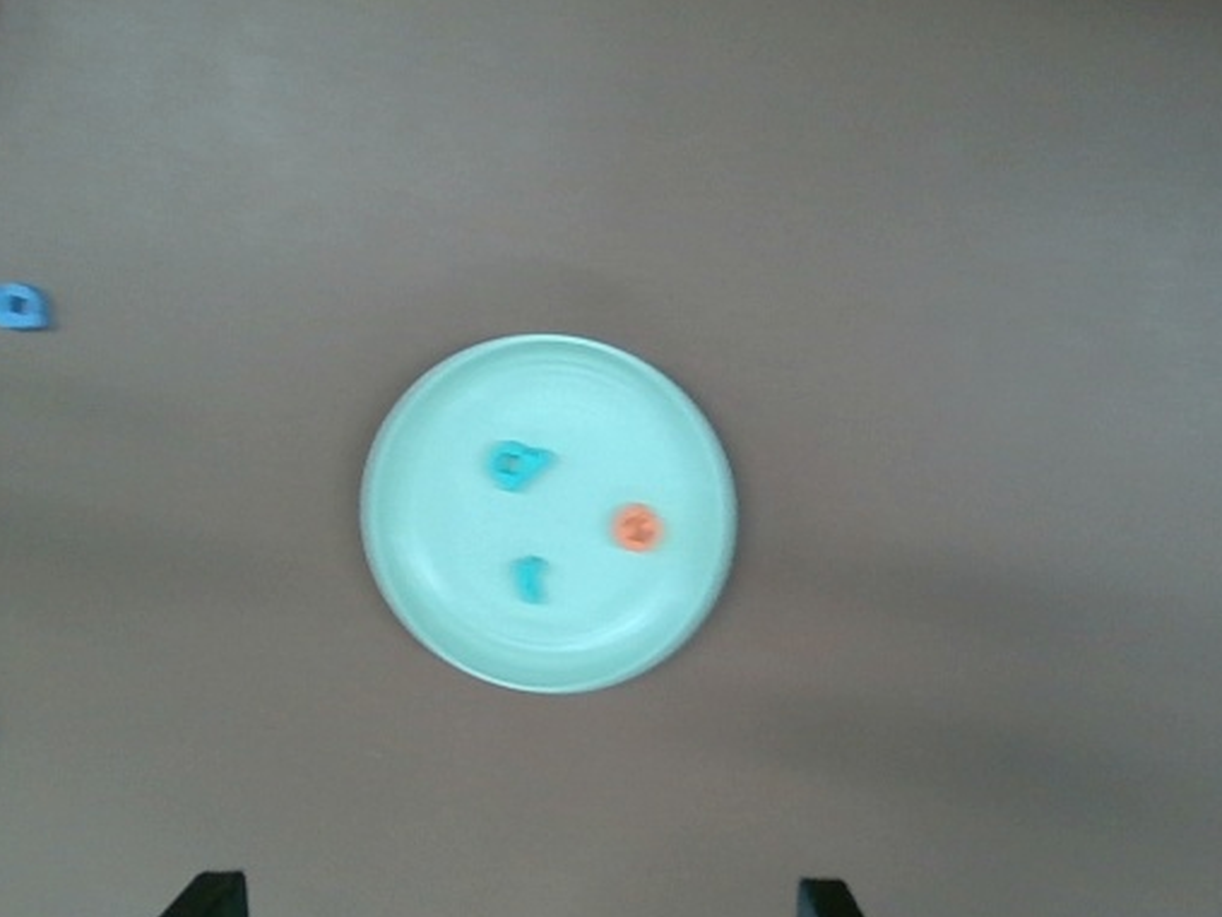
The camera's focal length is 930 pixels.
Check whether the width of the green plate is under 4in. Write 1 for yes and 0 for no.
0

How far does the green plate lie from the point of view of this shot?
21in

